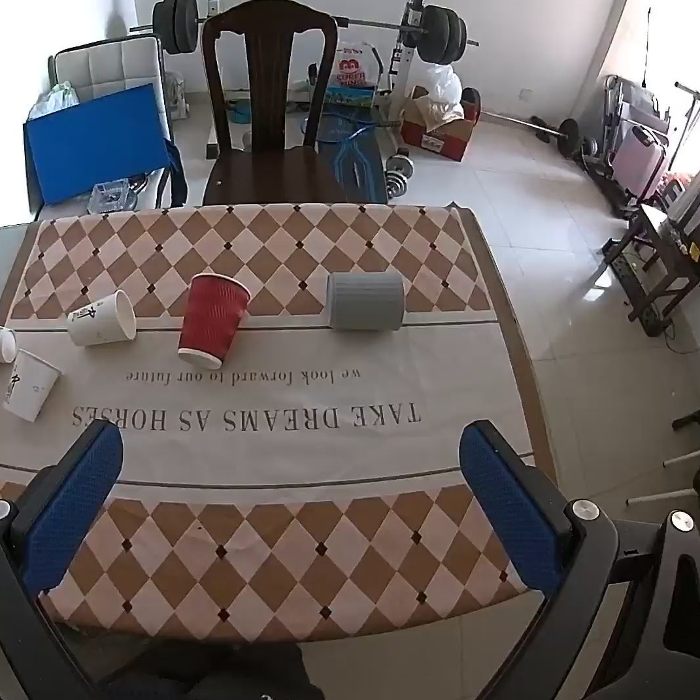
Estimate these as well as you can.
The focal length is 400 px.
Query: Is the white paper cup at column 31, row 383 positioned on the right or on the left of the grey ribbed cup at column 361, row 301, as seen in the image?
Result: Left.
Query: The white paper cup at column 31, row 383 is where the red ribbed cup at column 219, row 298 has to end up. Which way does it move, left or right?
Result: Left.
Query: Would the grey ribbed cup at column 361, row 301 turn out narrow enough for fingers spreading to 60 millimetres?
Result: No.
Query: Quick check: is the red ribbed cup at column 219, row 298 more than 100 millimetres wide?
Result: No.
